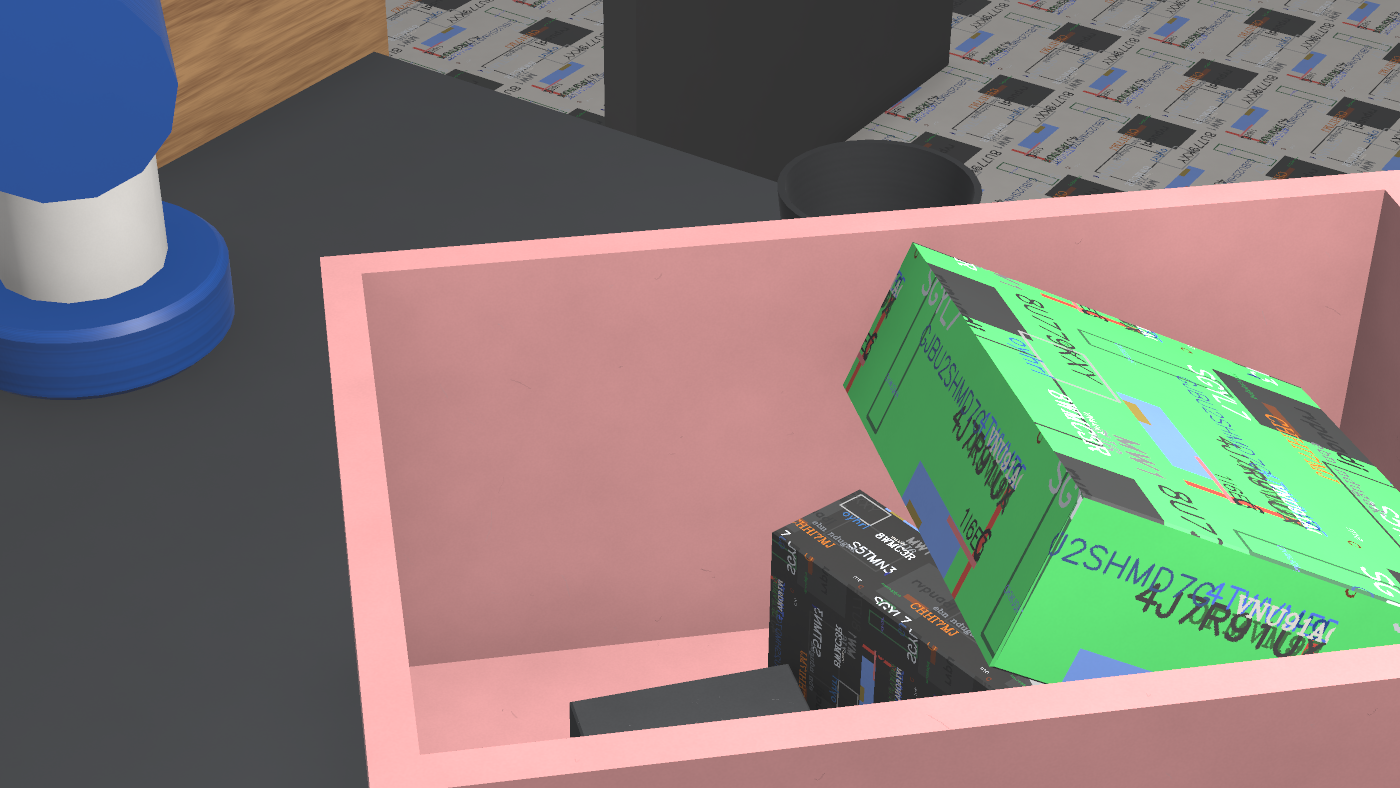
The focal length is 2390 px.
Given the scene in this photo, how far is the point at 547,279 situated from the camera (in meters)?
0.792

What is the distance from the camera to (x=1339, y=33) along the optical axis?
11.411 feet

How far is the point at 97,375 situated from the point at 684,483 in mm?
300

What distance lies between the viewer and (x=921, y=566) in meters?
0.778

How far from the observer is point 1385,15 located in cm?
353.2

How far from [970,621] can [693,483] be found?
19.4 cm

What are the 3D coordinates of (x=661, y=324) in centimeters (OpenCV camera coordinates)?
(-1.3, -2.4, 80.9)

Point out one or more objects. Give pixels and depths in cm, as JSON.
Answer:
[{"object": "box", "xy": [1117, 485], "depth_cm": 65.5}]

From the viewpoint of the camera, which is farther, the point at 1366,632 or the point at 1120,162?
the point at 1120,162

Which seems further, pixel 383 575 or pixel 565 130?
pixel 565 130

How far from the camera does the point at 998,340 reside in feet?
2.426

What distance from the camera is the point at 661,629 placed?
0.883 meters

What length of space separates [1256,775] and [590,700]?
0.821 feet

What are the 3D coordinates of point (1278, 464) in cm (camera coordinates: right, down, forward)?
(18.1, 2.2, 74.6)

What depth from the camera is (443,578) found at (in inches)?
33.53

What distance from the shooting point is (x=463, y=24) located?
3476mm

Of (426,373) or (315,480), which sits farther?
(315,480)

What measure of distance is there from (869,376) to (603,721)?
14.5 cm
